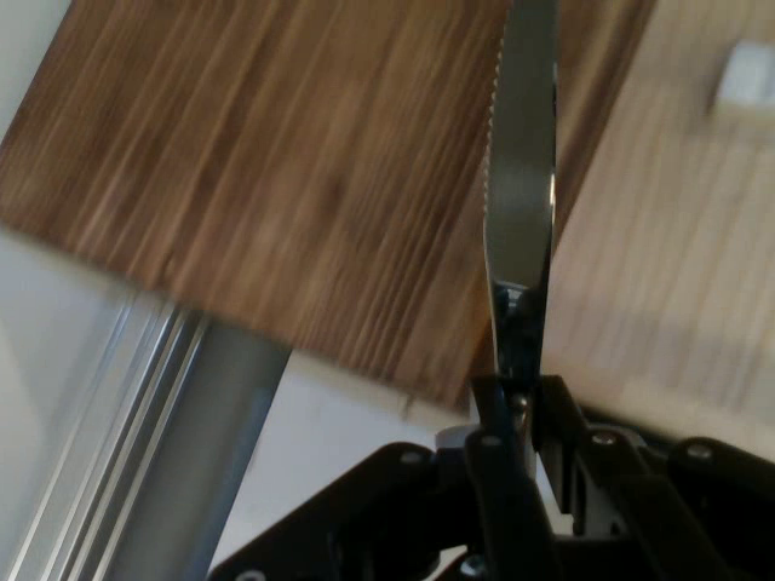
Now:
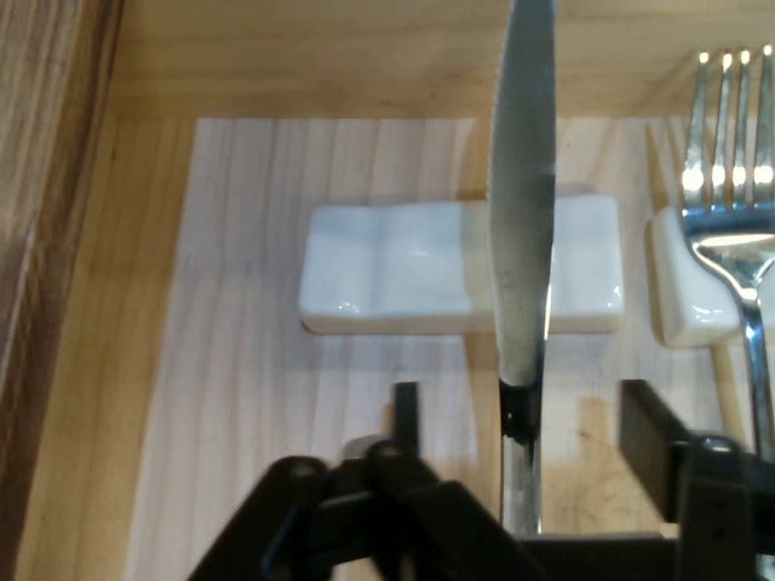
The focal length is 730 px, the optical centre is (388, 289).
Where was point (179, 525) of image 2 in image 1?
[601, 208]
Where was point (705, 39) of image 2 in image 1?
out of view
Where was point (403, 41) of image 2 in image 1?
out of view
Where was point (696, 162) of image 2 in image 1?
out of view
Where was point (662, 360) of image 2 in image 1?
out of view
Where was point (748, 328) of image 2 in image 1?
out of view
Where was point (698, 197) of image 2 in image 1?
out of view
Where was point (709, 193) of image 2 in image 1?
out of view
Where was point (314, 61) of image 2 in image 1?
out of view
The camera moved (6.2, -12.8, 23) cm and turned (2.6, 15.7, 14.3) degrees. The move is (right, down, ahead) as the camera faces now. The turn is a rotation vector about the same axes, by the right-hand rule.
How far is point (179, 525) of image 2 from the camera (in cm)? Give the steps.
Same point in image 1: (601, 208)
Lens distortion: small
With the camera's turn undone = (601, 208) rotated by (-2.6, -15.7, -14.3) degrees = (375, 220)
Parallax in y = 220 - 525 = -305 px
Pixels from centre = 220 - 289 = -69 px
Depth = (focal length * move down - pixels from centre * move ahead) / parallax = (730 * (-12.8) - (-69) * 23) / (-305) = (-9344 - (-1587)) / (-305) = -7757 / (-305) = 25.4 cm
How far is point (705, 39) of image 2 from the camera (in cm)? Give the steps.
Same point in image 1: out of view, so can't triangulate
Depth by eye ≈ 22.4 cm
